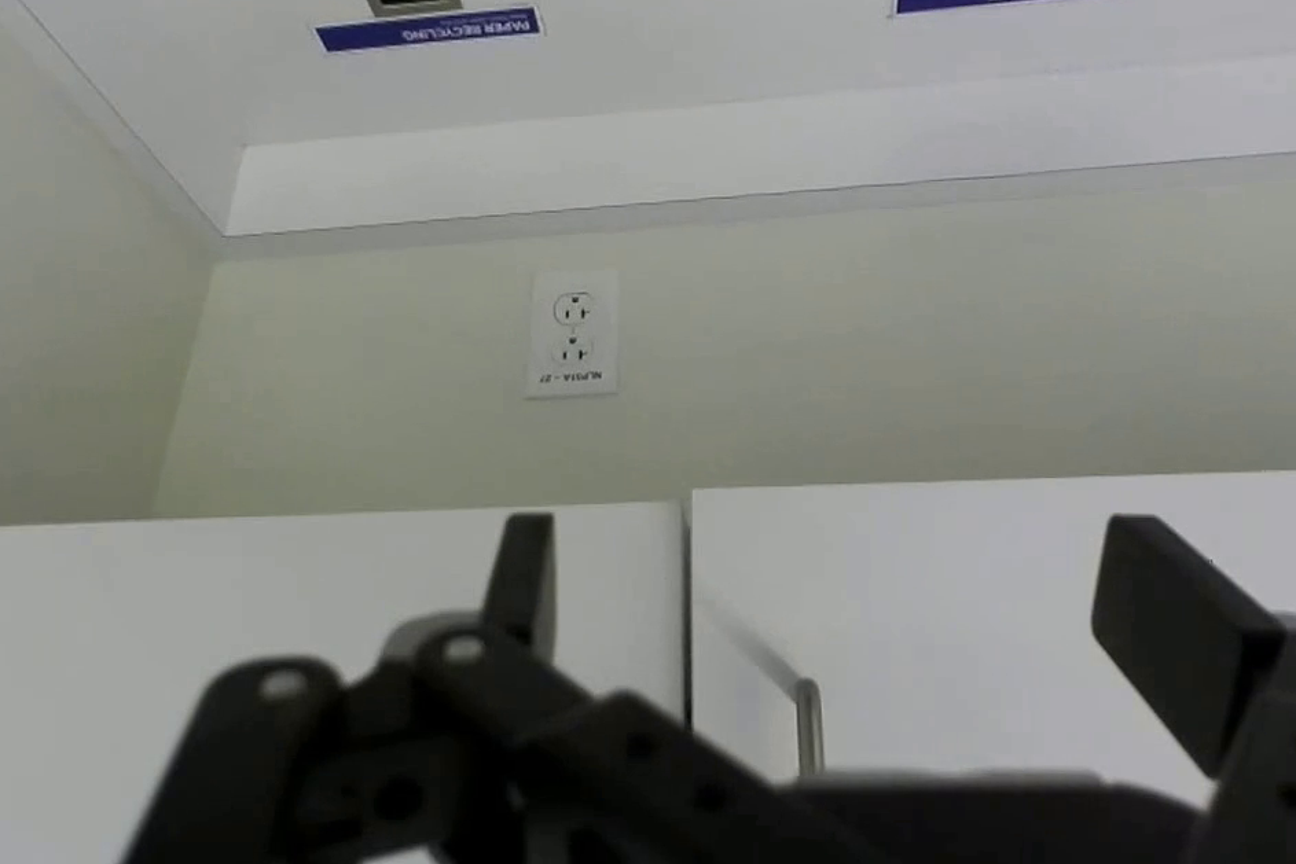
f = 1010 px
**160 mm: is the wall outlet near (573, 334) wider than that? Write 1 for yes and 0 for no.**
0

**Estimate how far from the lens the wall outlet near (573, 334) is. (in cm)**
Depth: 82 cm.

